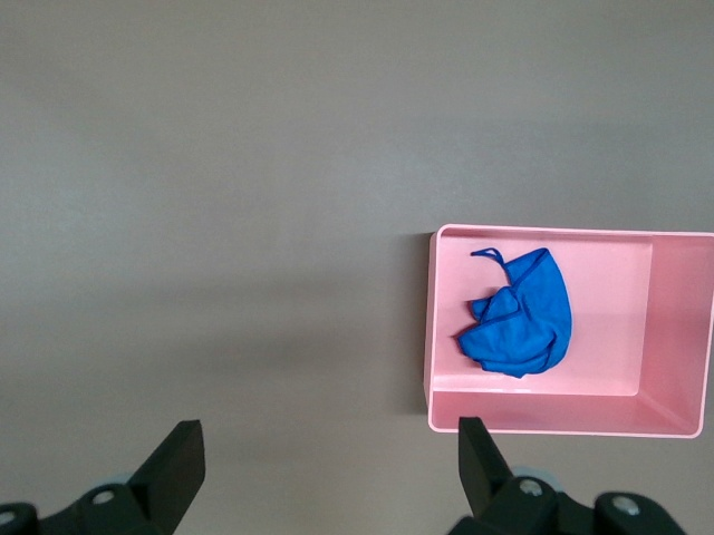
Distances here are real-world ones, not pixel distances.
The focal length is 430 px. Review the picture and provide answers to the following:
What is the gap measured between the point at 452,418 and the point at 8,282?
626 mm

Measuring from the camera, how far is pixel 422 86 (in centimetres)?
56.5

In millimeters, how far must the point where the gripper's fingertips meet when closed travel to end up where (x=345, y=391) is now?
457

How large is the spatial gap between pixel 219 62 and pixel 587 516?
0.615 meters

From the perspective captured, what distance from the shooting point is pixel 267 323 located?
0.596 meters

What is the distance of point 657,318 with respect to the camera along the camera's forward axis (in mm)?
572

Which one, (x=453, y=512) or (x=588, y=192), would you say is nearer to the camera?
(x=588, y=192)

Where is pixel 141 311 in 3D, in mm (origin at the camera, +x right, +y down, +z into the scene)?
(-303, 59, 595)

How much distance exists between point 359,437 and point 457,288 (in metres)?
0.254

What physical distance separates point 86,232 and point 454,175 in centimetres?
50.6

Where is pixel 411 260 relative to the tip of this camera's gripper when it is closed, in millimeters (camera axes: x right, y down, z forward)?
(81, -72, 424)

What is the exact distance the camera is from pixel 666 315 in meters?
0.557

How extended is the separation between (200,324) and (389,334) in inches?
10.36

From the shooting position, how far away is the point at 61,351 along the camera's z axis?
601 millimetres

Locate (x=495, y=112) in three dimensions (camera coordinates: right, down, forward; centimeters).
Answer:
(18.0, -20.8, 56.9)

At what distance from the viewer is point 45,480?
2.035 feet

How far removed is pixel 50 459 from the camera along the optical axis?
617mm

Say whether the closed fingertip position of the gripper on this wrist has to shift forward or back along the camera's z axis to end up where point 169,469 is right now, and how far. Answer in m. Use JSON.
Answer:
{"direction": "back", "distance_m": 0.042}

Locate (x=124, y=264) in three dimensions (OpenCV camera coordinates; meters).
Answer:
(-0.323, -0.006, 0.589)

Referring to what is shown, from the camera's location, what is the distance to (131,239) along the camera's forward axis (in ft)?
1.921

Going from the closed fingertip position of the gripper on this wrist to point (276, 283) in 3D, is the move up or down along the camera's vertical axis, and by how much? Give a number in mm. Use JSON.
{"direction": "up", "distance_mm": 40}

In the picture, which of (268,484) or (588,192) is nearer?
(588,192)

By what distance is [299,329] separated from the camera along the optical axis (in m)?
0.597

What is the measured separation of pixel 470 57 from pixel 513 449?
1.788 feet

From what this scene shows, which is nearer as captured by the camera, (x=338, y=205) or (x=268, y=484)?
(x=338, y=205)
